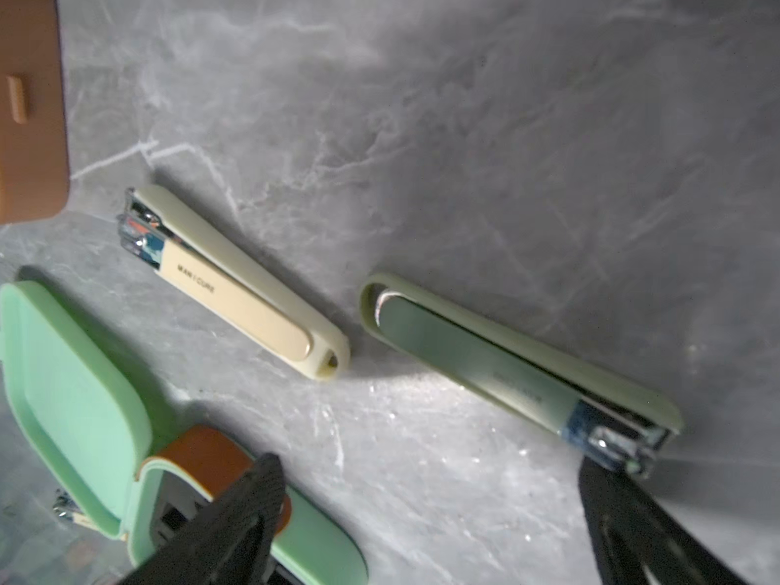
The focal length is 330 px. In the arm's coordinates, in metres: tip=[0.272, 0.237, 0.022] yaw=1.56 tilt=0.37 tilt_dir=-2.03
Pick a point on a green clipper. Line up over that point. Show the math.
Green clipper: pixel (518, 362)
Spot straight below the gripper: (431, 433)
Offset right in the picture ≈ 0.024 m
Offset up in the picture ≈ 0.032 m
Picture right, in the arm's axes = (cos(yaw), sin(yaw)) = (cos(1.56), sin(1.56)) = (0.011, 1.000)
Picture up, in the arm's axes = (-sin(yaw), cos(yaw)) = (-1.000, 0.011)
Move = offset right × picture right + offset up × picture up = 0.024 × (0.011, 1.000) + 0.032 × (-1.000, 0.011) = (-0.032, 0.024) m
Target = tip + move = (0.272, 0.237) + (-0.032, 0.024) = (0.240, 0.261) m
Distance to move = √((-0.032)² + 0.024²) = 0.040 m
Lined up before the move (within 0.02 m)? 0.040 ≥ 0.02, so no
